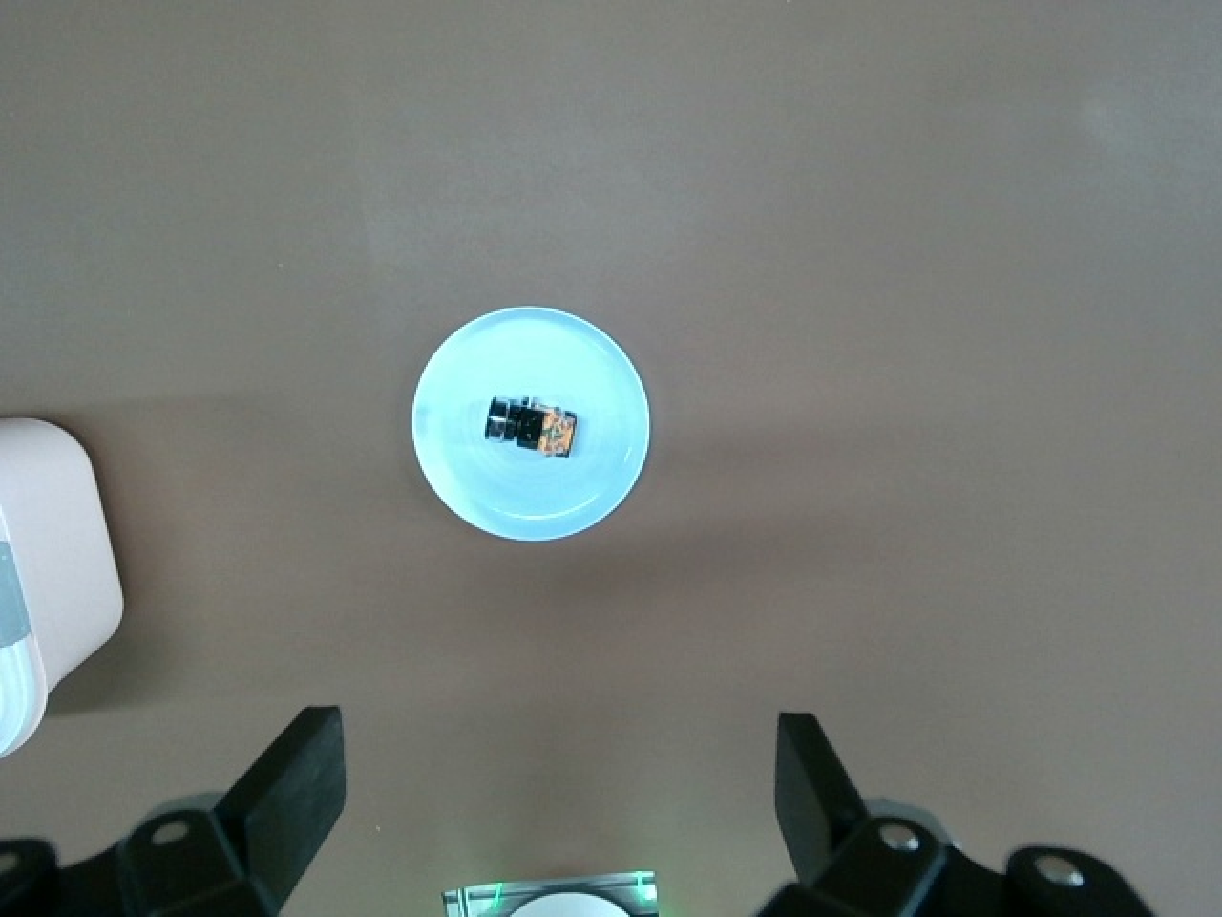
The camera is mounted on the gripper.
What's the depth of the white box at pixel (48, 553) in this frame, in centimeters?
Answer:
50.7 cm
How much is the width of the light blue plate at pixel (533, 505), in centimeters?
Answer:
18.7 cm
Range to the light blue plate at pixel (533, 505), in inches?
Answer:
24.0 in
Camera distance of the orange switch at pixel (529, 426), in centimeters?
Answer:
56.8 cm
